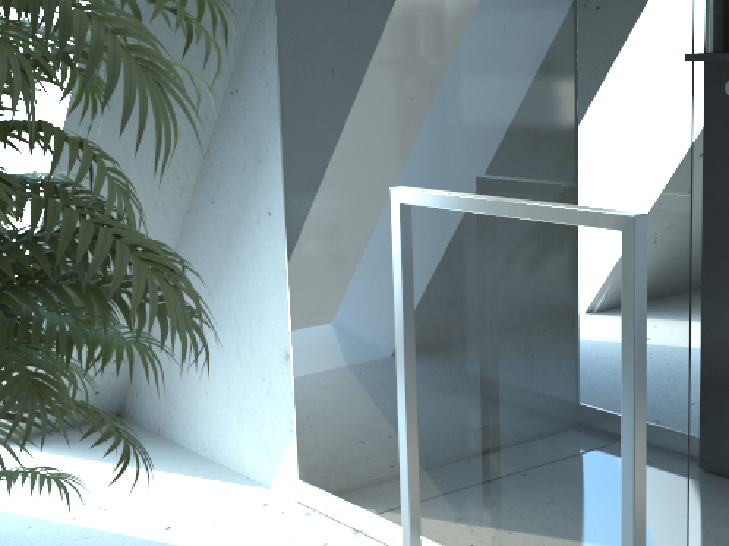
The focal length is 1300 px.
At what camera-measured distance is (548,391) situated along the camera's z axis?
99.3 inches

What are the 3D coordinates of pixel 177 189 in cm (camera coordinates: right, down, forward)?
(-50, -23, 348)

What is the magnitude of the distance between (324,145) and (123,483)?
114 centimetres

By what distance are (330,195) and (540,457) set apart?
82cm

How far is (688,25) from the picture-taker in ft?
7.04

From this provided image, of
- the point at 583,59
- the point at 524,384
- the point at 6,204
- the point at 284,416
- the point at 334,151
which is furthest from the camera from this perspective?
the point at 284,416

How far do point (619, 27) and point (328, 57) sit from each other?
2.81ft

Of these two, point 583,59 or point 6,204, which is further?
point 583,59

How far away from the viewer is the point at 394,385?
9.56 ft

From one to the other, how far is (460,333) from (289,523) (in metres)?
0.77

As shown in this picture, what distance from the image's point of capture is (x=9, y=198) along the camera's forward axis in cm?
144

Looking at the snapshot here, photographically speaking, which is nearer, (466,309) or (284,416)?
(466,309)

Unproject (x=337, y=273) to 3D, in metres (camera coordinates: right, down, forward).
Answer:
(-0.06, 0.00, 3.03)

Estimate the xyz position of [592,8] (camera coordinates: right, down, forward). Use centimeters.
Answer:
(39, -46, 230)

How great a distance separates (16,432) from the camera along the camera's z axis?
228 cm

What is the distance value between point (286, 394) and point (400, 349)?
70 cm

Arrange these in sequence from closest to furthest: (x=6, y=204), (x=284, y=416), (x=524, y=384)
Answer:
(x=6, y=204), (x=524, y=384), (x=284, y=416)

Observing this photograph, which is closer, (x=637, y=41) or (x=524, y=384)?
(x=637, y=41)

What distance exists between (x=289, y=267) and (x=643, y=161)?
3.79 feet

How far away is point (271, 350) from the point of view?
331 cm

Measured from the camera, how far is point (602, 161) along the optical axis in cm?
233

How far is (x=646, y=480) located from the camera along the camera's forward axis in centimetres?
236

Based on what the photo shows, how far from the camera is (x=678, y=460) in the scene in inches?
90.2
